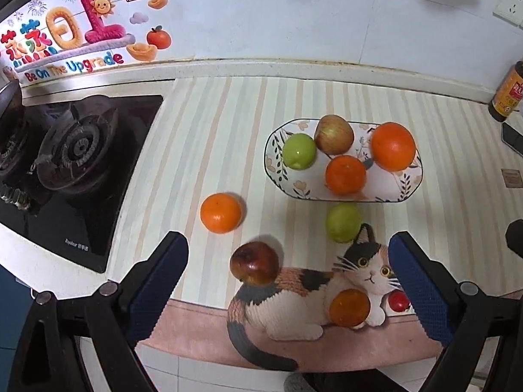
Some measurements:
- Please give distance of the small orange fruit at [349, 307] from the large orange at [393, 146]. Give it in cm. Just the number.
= 25.1
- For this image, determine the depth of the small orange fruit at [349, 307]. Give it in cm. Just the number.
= 29.3
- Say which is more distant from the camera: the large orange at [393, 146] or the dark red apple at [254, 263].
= large orange
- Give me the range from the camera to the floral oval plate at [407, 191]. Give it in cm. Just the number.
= 40.9
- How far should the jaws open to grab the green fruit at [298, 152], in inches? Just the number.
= 2.1
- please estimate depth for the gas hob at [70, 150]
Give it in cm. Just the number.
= 44.5
